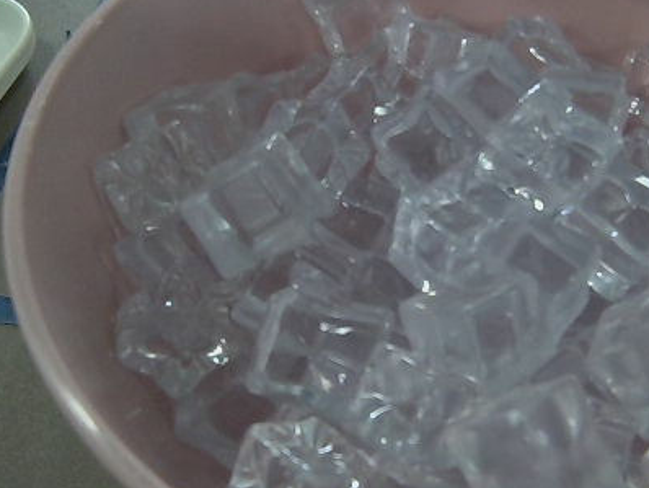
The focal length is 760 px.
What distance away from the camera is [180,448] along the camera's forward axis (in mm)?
152

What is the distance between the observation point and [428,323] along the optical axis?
16.0 cm

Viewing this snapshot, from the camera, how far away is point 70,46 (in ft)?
0.56

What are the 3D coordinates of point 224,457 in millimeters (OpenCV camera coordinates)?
(-21, 44, 159)

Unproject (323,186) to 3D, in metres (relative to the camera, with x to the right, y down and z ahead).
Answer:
(0.000, -0.014, 0.183)

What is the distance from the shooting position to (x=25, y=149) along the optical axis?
15.1 centimetres

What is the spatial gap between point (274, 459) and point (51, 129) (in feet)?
0.27

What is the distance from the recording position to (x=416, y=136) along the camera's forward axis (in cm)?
19.3

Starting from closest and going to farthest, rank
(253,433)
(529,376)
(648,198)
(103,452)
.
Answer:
(103,452) < (253,433) < (529,376) < (648,198)

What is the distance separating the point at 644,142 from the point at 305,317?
0.10 m

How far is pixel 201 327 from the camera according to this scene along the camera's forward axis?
16.6 cm

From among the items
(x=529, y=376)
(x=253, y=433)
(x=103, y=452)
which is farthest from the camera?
(x=529, y=376)

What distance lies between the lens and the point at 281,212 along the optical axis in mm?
173

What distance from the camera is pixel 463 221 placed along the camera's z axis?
177mm

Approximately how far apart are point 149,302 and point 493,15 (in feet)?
0.45

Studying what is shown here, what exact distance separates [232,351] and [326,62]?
0.09 meters

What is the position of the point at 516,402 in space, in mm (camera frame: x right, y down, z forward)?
(35, 29, 138)

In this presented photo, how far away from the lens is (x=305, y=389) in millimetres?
155

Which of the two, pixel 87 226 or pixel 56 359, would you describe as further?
pixel 87 226

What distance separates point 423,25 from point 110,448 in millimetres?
148

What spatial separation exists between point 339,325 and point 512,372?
37mm

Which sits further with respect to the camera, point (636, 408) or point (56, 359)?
point (636, 408)

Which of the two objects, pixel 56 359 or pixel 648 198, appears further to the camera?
pixel 648 198
